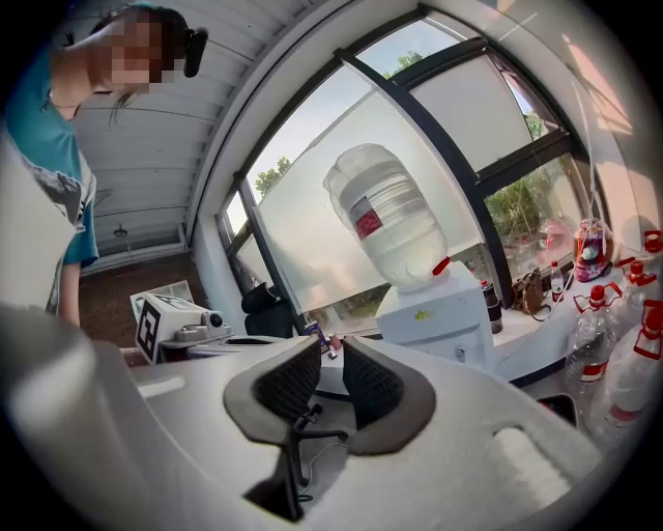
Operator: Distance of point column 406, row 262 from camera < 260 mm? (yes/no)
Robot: No
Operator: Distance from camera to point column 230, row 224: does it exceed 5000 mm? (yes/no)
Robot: No
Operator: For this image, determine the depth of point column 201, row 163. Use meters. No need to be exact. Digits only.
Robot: 1.34
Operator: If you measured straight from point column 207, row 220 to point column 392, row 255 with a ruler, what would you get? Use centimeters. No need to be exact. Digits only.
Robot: 268
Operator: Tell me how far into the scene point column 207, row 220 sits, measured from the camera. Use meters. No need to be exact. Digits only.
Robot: 1.99
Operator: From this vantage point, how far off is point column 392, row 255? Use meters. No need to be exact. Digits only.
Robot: 0.41
